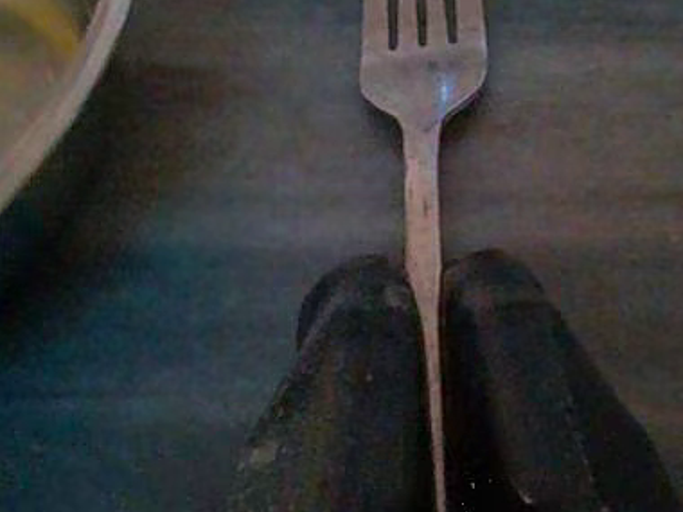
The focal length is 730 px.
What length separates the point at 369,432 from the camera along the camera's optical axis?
0.064 meters

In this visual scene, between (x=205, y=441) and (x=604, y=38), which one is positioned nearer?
(x=205, y=441)

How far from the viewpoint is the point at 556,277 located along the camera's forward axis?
0.102 metres

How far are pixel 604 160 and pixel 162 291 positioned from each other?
7.1 cm

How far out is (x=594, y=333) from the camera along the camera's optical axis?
0.096m

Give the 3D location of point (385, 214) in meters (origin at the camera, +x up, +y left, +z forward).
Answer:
(0.007, -0.007, 0.115)

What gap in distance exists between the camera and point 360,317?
3.08 inches

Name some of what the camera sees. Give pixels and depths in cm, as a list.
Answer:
- steel fork (425, 79): 12.7 cm

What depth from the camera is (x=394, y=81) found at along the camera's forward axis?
0.420ft

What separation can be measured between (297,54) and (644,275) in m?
0.074

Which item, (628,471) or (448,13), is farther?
(448,13)

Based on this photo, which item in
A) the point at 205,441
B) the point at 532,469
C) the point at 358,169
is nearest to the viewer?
the point at 532,469

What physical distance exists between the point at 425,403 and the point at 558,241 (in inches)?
1.71

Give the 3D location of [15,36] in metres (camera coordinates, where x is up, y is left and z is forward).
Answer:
(0.045, 0.067, 0.155)

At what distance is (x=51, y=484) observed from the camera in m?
0.097

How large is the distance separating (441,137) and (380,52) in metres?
0.021

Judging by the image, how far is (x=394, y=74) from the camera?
12.9 cm

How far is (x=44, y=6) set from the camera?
154 mm
